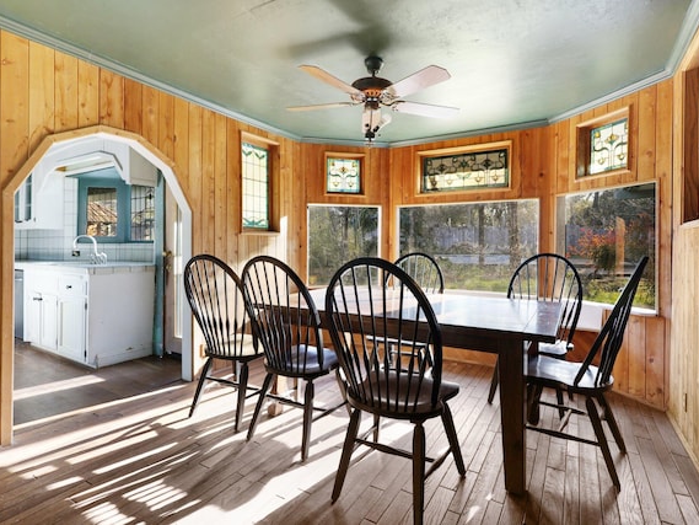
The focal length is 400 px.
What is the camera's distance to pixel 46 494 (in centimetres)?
188

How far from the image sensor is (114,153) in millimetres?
4071

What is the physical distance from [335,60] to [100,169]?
3266 mm

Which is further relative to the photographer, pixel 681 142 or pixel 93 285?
pixel 93 285

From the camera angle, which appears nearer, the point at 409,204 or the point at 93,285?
the point at 93,285

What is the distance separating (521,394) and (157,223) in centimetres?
384

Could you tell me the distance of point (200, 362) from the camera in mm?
3547

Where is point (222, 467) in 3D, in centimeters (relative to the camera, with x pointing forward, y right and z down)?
(212, -66, 108)

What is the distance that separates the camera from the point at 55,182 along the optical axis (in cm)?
500

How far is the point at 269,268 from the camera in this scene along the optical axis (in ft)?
13.9

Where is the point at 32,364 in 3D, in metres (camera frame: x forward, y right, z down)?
(3.82, -3.00, 0.97)

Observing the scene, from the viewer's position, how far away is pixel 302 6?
217 cm

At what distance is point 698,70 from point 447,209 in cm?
238

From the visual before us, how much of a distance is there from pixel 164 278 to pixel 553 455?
3786 millimetres

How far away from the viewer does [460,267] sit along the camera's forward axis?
4517 millimetres

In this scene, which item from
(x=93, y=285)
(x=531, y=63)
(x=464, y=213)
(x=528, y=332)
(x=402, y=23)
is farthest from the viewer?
(x=464, y=213)

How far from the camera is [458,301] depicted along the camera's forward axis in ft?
9.06

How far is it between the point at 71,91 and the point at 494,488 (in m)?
3.41

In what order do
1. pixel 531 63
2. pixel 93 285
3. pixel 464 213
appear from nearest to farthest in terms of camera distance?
pixel 531 63
pixel 93 285
pixel 464 213

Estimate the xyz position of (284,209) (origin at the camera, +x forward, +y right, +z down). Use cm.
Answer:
(449, -72, -59)

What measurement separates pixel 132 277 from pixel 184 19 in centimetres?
267

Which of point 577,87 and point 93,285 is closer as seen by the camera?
point 577,87

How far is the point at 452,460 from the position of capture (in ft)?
7.29
